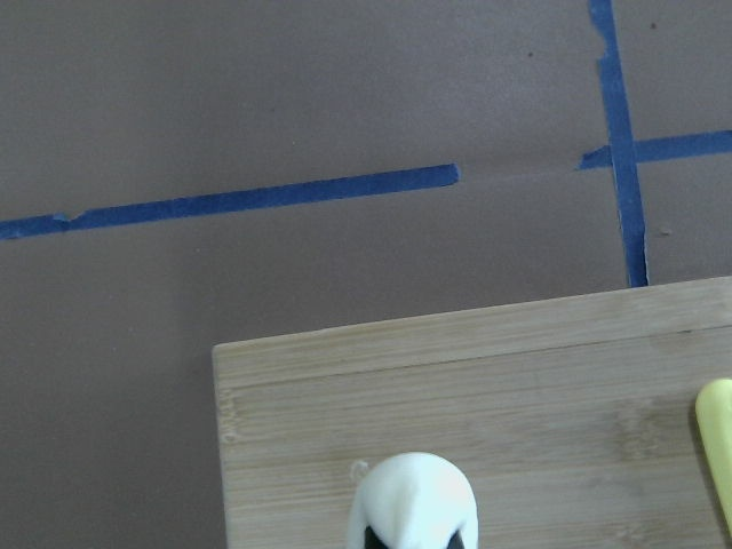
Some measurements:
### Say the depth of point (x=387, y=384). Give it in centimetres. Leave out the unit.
22.1

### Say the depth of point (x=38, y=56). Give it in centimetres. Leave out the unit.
28.3

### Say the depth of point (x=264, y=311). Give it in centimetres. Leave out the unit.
25.0

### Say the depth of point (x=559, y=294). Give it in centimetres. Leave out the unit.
23.2

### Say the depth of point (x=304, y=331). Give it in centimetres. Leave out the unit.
24.6

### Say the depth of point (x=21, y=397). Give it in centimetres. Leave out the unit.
26.2

